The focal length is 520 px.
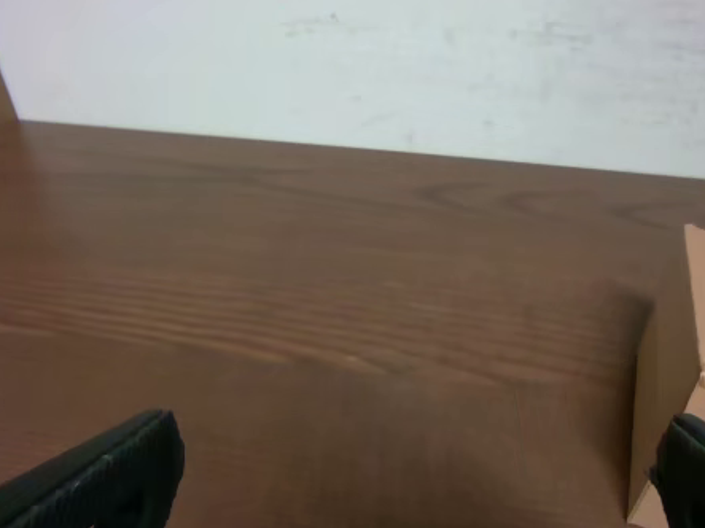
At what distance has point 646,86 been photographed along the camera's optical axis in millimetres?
514

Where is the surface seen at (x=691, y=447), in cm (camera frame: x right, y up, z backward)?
(5.5, -3.0, -7.8)

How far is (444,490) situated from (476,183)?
14.13 inches

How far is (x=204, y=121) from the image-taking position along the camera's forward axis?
646 millimetres

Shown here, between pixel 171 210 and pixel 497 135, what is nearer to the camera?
pixel 171 210

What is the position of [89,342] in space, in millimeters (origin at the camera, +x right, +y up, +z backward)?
(-170, -52, -362)

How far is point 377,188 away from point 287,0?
0.22m

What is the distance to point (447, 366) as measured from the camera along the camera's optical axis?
0.33 meters

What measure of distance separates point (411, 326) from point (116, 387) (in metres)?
0.19

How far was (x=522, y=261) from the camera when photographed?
0.42m

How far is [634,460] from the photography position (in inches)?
10.15

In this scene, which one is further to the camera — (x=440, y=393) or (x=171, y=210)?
(x=171, y=210)

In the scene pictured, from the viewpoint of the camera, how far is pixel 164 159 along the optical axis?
60.0cm

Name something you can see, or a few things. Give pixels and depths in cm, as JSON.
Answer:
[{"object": "pale wall", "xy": [459, 51], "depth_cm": 53.6}]

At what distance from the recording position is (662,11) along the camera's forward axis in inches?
18.61

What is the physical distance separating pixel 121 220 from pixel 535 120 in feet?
1.43

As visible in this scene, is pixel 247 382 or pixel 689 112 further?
pixel 689 112

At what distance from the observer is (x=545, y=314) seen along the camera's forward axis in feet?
1.21
